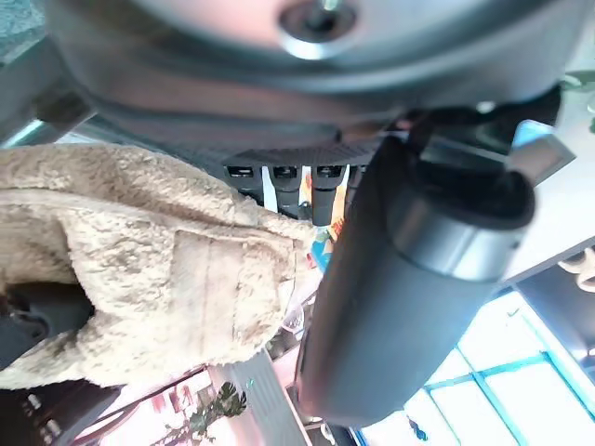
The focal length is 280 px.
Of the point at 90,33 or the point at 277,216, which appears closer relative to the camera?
the point at 90,33

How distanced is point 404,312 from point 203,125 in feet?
0.198

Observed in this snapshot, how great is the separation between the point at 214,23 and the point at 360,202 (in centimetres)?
4.1

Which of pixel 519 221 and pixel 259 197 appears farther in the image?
pixel 259 197

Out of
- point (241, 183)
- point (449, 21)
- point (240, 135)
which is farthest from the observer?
point (241, 183)

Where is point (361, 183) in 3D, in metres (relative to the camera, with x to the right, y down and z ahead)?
(0.012, -0.011, 0.065)

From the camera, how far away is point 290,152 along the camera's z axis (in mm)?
93

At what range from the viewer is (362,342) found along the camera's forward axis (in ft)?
0.230

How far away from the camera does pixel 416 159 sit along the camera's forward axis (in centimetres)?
5.6

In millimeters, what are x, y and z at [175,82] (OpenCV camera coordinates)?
(-25, -28, 53)

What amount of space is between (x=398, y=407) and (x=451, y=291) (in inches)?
1.96

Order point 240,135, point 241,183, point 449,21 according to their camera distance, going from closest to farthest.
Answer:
point 449,21 → point 240,135 → point 241,183

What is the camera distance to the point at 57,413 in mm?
151

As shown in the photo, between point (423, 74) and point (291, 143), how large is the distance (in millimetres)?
33

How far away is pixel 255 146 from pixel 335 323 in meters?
0.050

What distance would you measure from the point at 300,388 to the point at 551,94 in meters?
0.102

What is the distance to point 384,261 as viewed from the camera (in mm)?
58

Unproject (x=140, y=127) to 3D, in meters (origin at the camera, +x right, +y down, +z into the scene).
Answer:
(-0.038, -0.024, 0.063)

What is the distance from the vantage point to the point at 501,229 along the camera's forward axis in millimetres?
49

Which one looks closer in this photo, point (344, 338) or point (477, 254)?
point (477, 254)

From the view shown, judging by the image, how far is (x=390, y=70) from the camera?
48 millimetres

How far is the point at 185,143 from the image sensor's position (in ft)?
0.228

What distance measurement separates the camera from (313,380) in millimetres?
89
